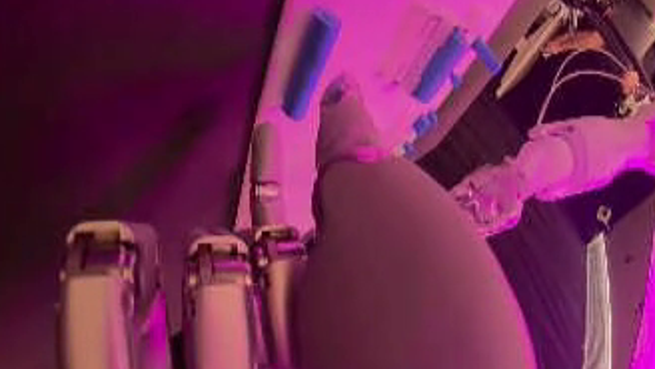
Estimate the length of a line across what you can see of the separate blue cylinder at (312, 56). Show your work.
True size ≈ 4.9 cm
Opposite edges: (290, 115), (329, 13)
Apparent size = √((329 − 290)² + (115 − 13)²) = 109 px
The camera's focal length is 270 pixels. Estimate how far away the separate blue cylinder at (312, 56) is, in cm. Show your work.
Distance = focal length × true size / apparent size = 270 × 4.9 / 109 = 12.1 cm
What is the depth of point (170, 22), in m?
0.081
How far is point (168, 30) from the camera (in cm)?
8.3
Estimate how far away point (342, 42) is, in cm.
14.7
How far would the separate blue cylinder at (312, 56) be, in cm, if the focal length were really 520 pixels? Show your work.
Distance = focal length × true size / apparent size = 520 × 4.9 / 109 = 23.4 cm
